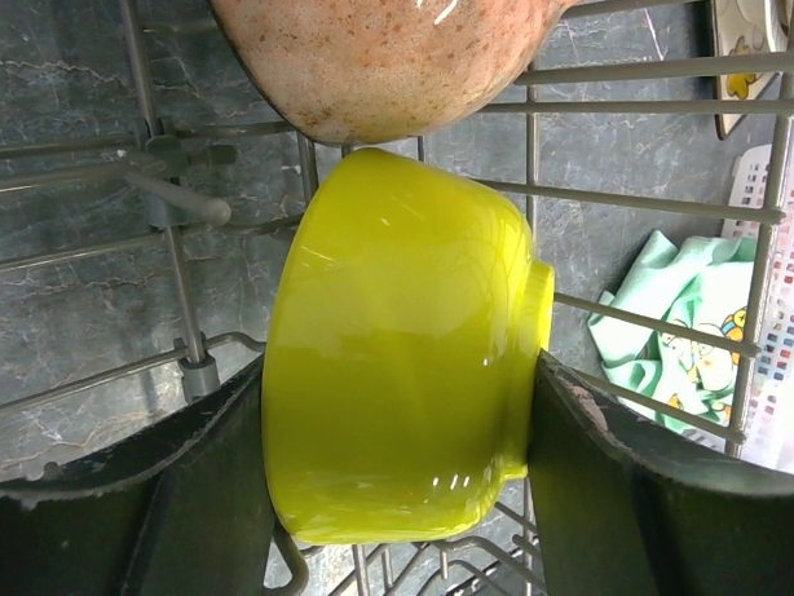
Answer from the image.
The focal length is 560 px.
### From the tips of the fingers, how far is it to the glossy lime-green bowl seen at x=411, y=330? Measure in cm.
Roughly 3.5 cm.

### Work out how far the gripper fingertips are from the dish rack seen at x=157, y=155. Measure in cm.
Roughly 9.1 cm.

